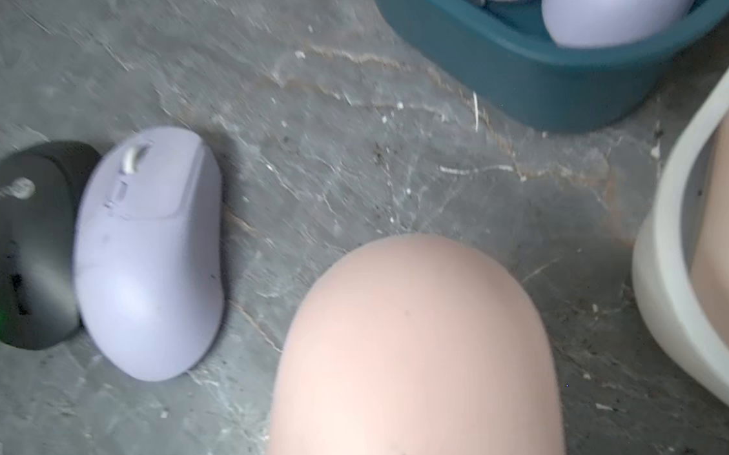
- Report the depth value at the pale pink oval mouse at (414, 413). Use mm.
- 67 mm.
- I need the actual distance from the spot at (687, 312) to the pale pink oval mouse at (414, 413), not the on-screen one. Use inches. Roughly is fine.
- 3 in.
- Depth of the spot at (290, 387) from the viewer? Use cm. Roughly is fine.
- 8 cm.
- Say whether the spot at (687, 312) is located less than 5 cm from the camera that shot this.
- No.
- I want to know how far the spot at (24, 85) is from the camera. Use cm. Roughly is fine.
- 29 cm.
